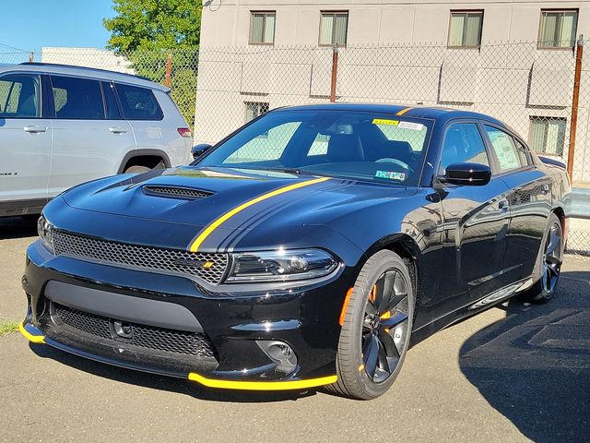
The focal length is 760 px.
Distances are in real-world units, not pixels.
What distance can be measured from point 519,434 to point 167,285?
177 centimetres

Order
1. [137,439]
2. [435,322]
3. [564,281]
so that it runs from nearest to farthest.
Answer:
[137,439], [435,322], [564,281]

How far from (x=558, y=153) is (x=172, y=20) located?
3362cm

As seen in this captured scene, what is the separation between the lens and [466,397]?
13.1 ft

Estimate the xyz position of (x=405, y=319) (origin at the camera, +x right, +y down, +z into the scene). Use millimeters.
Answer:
(583, 519, 4031)

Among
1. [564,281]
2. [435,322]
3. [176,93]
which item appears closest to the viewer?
[435,322]

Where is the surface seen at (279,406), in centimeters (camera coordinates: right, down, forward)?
(-7, 90, 370)

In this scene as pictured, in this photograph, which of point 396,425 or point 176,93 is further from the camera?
point 176,93

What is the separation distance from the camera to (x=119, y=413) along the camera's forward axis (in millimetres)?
3547

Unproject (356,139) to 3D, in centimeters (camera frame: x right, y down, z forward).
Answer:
(39, -52, 486)

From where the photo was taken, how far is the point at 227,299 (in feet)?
10.7

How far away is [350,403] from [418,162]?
1559mm

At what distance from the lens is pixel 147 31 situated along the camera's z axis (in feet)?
160

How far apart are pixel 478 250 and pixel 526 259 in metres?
1.01

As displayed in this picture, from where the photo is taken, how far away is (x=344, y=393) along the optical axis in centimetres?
369

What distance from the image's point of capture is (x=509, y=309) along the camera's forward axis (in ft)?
20.0

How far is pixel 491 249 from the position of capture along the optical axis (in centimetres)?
491

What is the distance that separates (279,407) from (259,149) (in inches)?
83.3

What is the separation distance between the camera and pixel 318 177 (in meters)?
4.45

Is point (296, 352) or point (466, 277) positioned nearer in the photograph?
point (296, 352)

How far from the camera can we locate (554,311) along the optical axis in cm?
607

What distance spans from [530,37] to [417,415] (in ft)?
63.8

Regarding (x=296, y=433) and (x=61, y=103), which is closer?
(x=296, y=433)
